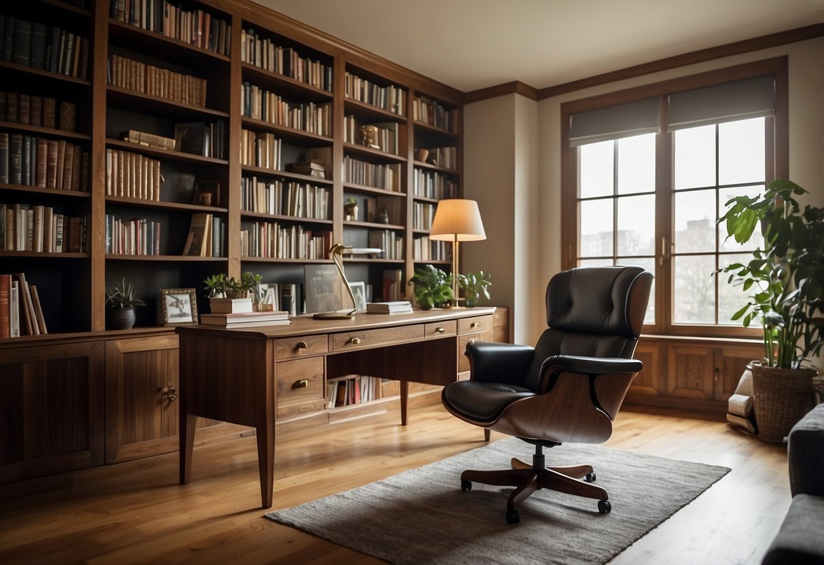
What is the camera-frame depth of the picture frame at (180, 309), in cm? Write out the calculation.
Opposite edges: (158, 307), (197, 307)
Actual size across the view ~ 21.2 cm
Size in the image = 197 - 158 = 39 px
Focal length ~ 620 px
Distance from the camera = focal length * actual size / size in the image = 620 * 21.2 / 39 = 337.0 cm
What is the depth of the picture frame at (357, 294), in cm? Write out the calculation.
Opposite edges: (356, 281), (365, 311)
Actual size across the view ~ 21.7 cm
Size in the image = sqrt((365 - 356)**2 + (311 - 281)**2) = 31 px
Distance from the camera = focal length * actual size / size in the image = 620 * 21.7 / 31 = 434.0 cm
